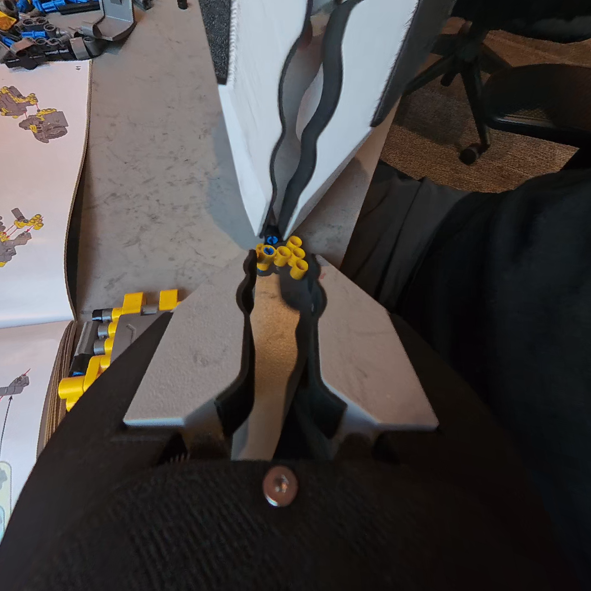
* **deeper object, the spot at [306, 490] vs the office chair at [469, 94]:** office chair at [469, 94]
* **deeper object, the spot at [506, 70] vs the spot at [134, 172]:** spot at [506, 70]
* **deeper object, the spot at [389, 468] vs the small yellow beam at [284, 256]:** small yellow beam at [284, 256]
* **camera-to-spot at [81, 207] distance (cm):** 15.4
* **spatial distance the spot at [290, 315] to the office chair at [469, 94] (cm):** 129.1
